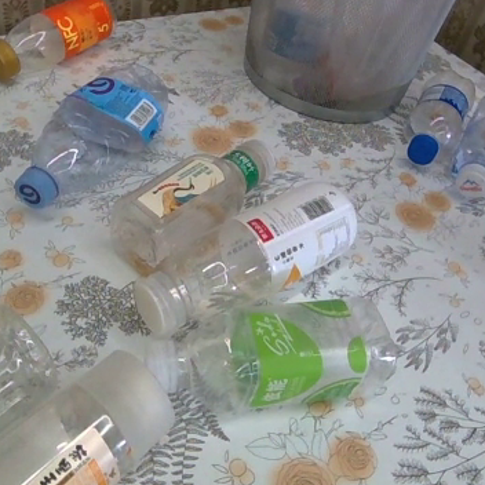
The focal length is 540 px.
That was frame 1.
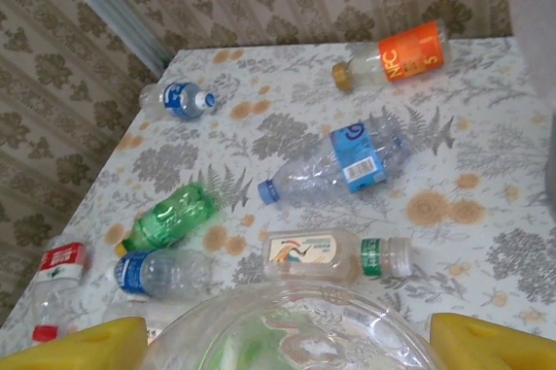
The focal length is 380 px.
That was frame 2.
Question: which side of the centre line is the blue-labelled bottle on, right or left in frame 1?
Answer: Left

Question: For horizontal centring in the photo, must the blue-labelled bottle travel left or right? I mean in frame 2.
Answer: Left

